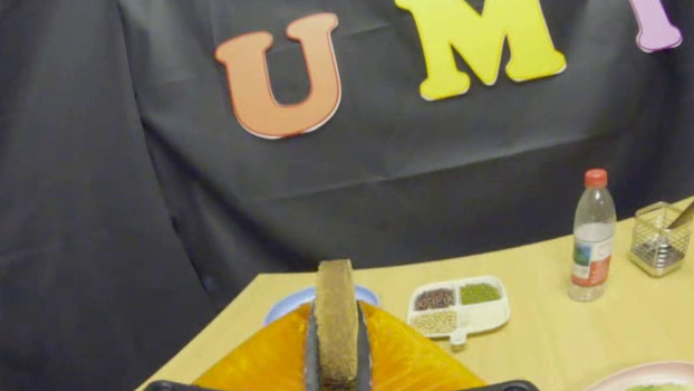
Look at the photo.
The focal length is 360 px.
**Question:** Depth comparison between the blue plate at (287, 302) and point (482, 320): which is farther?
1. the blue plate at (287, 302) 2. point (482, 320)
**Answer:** 1

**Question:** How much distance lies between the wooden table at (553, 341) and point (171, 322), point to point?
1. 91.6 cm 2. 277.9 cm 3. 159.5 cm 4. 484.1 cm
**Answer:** 1

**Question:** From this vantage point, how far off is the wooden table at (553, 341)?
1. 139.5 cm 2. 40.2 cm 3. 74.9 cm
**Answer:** 2

